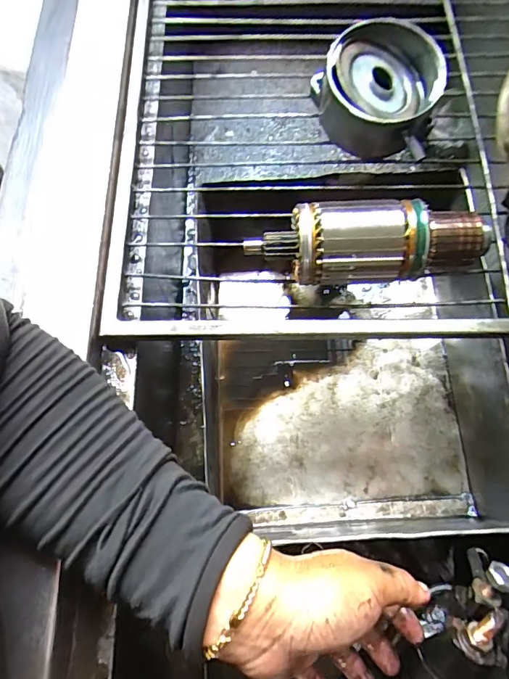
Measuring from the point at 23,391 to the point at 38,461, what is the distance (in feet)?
0.119

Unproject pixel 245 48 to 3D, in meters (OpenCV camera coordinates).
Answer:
(-0.009, -0.275, 0.414)

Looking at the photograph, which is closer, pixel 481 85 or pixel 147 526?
pixel 147 526

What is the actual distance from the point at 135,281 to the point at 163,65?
223mm

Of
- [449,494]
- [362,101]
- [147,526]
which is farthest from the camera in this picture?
[449,494]

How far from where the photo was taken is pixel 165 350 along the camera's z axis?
51.5 centimetres

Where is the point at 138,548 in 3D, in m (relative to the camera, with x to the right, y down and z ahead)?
(-0.057, 0.103, 0.217)

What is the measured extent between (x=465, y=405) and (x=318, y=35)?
40.9 centimetres

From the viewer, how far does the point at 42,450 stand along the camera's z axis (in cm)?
22.0

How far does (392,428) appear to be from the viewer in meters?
0.477

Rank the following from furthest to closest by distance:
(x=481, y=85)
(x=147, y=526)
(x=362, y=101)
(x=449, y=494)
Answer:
(x=449, y=494) > (x=481, y=85) > (x=362, y=101) > (x=147, y=526)

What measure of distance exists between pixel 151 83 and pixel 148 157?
0.079 metres

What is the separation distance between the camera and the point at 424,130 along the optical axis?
365 millimetres

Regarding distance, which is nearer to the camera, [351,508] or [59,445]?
[59,445]

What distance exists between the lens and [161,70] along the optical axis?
16.37 inches

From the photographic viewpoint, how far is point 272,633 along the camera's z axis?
8.53 inches

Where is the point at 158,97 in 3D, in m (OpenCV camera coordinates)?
(-0.089, -0.224, 0.406)

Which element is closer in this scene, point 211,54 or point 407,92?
point 407,92

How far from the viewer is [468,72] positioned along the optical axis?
40.2 cm

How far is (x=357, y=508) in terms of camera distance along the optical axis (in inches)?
17.75

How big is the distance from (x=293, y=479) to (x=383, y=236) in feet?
0.920

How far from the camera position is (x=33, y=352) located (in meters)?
0.234

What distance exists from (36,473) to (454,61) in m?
0.473
